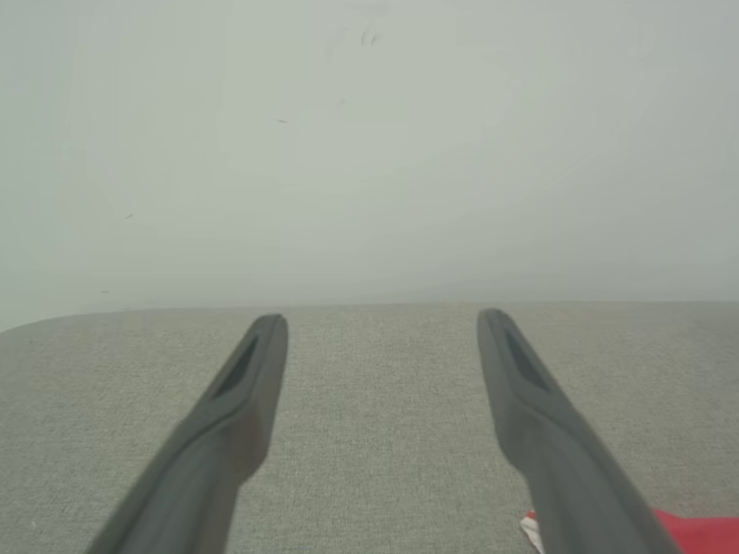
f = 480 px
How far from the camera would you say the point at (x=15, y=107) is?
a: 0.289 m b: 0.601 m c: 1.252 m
b: 0.601 m
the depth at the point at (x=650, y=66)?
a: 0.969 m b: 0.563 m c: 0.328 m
b: 0.563 m
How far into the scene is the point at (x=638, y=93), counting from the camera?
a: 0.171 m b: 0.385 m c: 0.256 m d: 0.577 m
d: 0.577 m
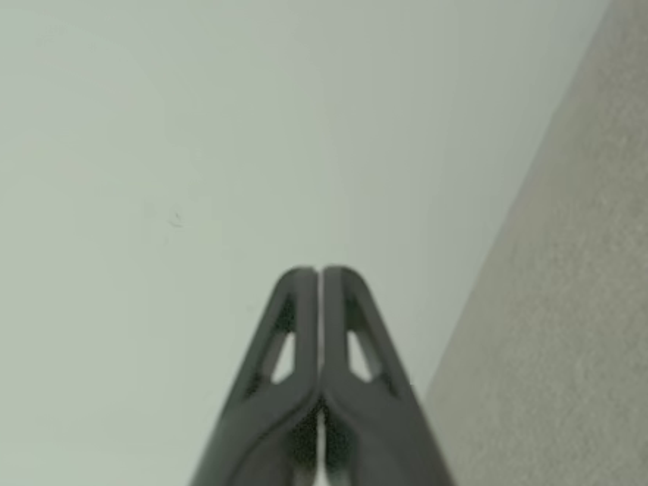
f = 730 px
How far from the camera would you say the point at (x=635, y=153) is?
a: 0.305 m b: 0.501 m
a: 0.305 m
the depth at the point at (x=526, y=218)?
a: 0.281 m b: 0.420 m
b: 0.420 m
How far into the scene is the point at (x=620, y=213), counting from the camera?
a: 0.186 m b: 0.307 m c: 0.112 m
b: 0.307 m
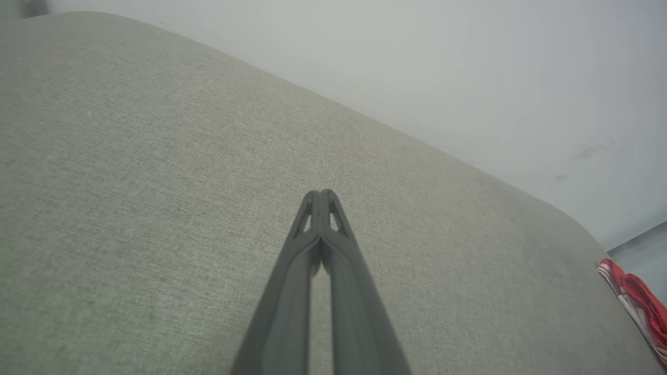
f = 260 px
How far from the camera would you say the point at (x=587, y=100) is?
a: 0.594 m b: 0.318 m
a: 0.594 m
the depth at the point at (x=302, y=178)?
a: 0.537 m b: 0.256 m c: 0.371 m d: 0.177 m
b: 0.256 m
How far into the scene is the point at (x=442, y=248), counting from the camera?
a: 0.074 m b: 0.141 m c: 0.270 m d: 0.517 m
c: 0.270 m
